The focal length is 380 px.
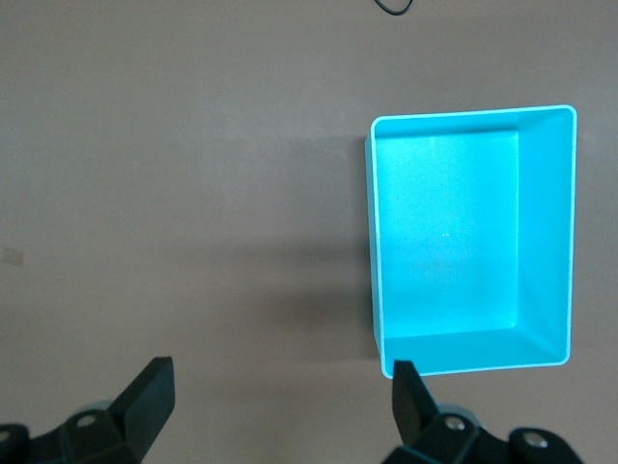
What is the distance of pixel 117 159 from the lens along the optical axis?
20.62 inches

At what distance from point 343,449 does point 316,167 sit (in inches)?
17.34

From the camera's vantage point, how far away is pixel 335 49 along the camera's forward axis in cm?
51.2

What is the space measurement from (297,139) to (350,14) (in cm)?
18.2

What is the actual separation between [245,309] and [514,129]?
46.4 centimetres

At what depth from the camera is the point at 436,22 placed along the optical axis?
1.672 ft

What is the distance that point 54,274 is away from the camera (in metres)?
0.543

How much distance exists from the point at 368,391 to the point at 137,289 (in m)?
0.381

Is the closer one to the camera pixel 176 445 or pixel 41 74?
pixel 41 74

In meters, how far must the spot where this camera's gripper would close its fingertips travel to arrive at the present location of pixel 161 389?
0.052

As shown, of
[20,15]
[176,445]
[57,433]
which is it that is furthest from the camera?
[176,445]

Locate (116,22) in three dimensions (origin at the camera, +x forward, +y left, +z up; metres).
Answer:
(0.501, 0.264, 0.285)

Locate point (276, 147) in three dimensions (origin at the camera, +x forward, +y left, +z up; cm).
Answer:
(52.7, 4.9, 12.1)

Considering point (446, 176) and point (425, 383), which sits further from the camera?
point (425, 383)

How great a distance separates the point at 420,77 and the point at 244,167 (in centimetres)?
27.6

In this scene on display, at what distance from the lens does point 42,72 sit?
1.663ft

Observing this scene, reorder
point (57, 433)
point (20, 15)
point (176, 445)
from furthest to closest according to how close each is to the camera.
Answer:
point (176, 445) → point (20, 15) → point (57, 433)

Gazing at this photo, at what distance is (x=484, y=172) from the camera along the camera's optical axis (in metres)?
0.534

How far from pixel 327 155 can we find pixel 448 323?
1.013 feet

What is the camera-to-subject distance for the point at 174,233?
53.9 cm

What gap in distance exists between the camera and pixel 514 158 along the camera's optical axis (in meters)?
0.532

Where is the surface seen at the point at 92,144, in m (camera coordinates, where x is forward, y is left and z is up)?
(0.521, 0.308, 0.125)

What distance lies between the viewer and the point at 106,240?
0.538 m

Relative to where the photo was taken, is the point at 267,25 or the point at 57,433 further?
the point at 267,25

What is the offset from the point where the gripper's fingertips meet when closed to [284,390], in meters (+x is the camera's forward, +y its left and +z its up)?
(0.409, 0.031, -0.181)

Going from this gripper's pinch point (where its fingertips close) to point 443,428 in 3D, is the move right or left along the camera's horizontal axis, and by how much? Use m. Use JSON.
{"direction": "right", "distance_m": 0.047}

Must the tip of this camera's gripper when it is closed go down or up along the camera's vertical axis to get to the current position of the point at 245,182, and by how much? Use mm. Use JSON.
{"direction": "up", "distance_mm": 133}
